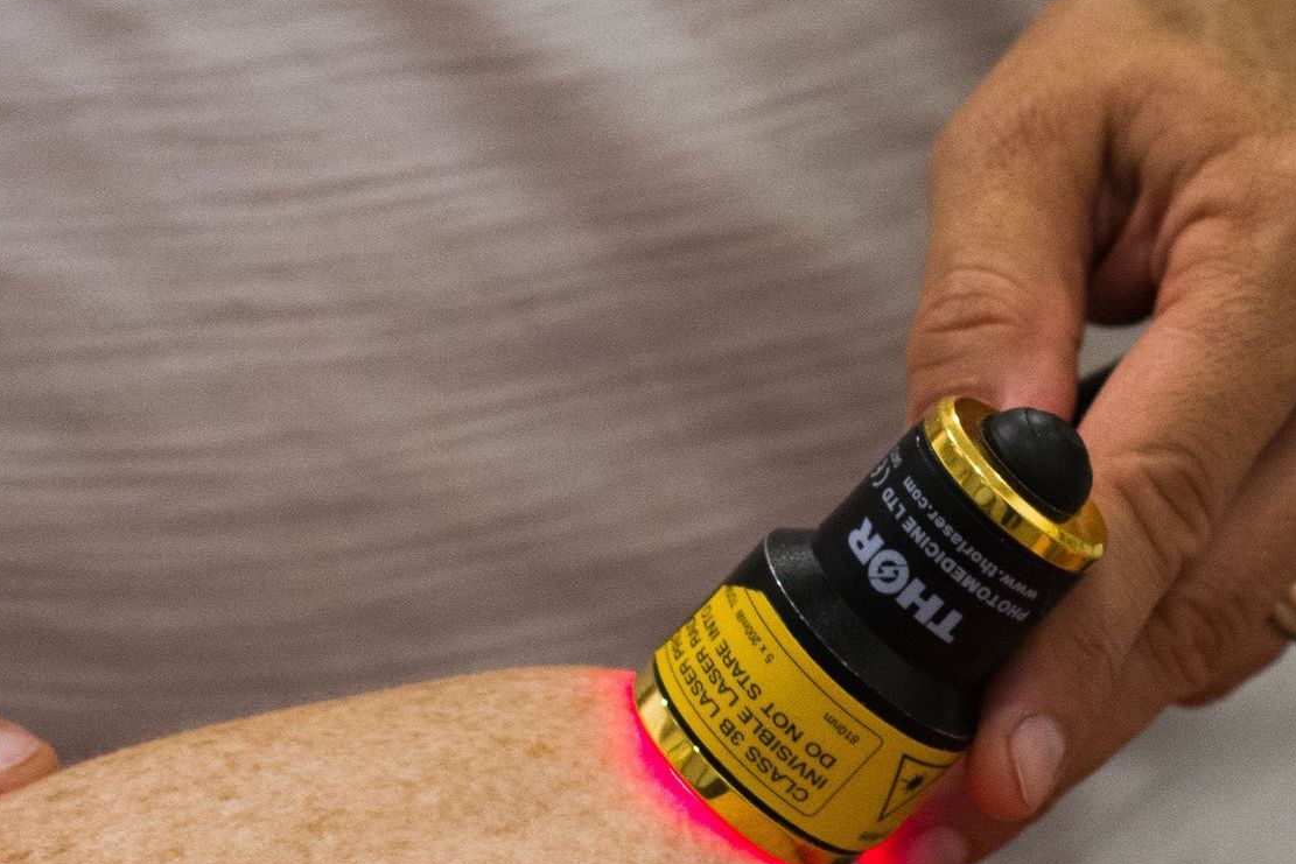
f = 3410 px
The distance from the gold metal ring on probe seen at x=1004, y=492 to the surface at x=149, y=254 is 227 millimeters.
The camera sees the handheld laser device seen at x=871, y=633 at a depth of 529 millimeters.
Relative to the camera, the gold metal ring on probe seen at x=1004, y=492 sits at a depth of 517 millimeters.
From the look of it, the surface at x=250, y=682 is 701 millimeters from the camera.
